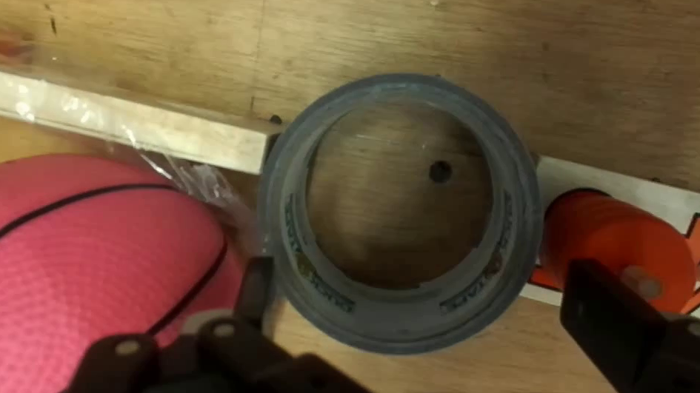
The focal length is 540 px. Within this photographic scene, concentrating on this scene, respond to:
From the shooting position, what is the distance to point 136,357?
101mm

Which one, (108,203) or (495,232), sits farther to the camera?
(495,232)

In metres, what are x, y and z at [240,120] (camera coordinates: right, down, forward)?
(-0.041, -0.028, 0.199)

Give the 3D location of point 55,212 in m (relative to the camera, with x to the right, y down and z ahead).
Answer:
(-0.079, 0.004, 0.141)

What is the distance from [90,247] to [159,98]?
0.327 ft

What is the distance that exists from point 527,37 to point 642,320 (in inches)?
4.58

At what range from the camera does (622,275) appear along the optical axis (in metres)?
0.162

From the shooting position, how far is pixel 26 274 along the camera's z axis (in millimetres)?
130

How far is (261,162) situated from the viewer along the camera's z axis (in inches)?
6.62

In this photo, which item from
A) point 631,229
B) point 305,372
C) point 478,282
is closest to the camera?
point 305,372

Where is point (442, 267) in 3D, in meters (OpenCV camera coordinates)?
(0.038, 0.029, 0.225)

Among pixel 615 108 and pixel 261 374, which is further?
pixel 615 108

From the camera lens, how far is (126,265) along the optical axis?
142 mm

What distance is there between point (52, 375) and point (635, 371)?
0.138 m

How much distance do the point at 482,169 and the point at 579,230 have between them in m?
0.053

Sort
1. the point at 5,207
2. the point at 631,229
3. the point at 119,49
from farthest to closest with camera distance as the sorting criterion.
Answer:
the point at 119,49 → the point at 631,229 → the point at 5,207

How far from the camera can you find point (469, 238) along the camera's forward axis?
0.222 m

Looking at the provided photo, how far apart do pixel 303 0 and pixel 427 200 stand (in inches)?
3.65

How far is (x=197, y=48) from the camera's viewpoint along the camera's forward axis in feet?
0.713

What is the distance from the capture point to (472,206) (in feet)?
0.719

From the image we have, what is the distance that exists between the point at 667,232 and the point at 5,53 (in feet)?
0.736

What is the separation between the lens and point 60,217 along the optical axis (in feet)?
0.462

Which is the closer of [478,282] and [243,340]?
[243,340]
